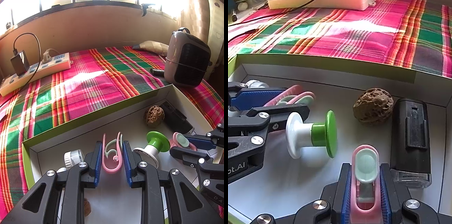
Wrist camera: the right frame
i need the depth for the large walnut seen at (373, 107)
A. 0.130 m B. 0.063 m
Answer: A. 0.130 m
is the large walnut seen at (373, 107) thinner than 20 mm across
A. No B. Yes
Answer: A. No
